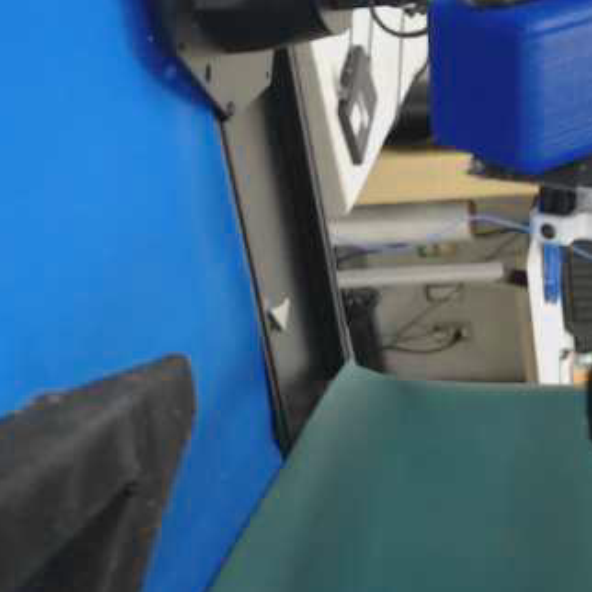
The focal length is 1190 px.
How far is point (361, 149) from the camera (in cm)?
119.3
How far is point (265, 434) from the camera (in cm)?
83.1
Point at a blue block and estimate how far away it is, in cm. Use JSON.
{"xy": [534, 81], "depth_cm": 28.3}
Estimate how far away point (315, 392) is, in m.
0.941
